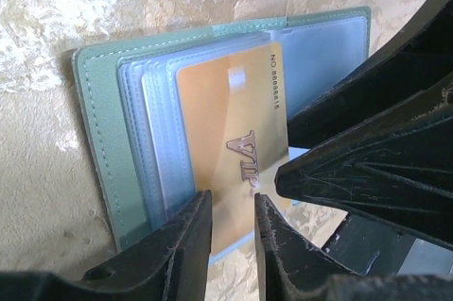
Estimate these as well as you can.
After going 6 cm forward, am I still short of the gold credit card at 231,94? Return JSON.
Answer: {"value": false}
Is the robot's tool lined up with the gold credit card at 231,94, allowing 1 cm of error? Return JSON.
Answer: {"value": false}
